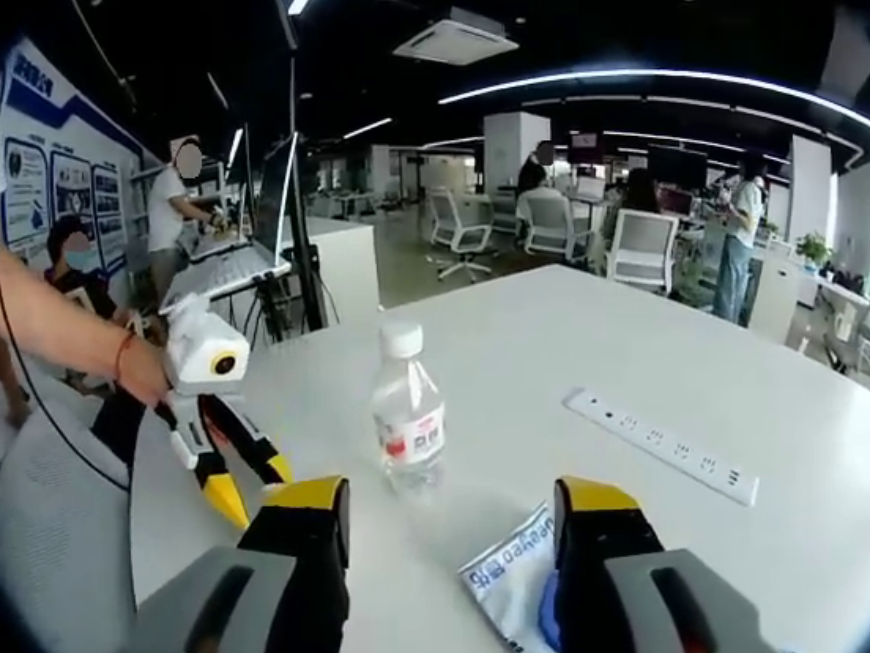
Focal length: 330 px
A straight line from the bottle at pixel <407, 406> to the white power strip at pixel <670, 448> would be 32.6 cm long.
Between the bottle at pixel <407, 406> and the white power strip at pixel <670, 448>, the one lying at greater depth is the white power strip.
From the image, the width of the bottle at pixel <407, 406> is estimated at 5.7 cm.
